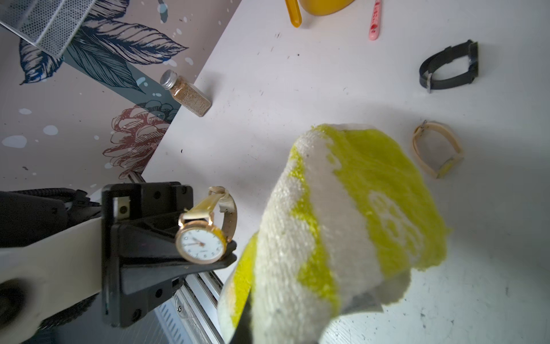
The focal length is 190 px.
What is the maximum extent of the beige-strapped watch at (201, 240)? 5.9 centimetres
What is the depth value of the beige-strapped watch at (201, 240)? 12.0 centimetres
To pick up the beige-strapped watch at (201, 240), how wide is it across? 3.1 centimetres
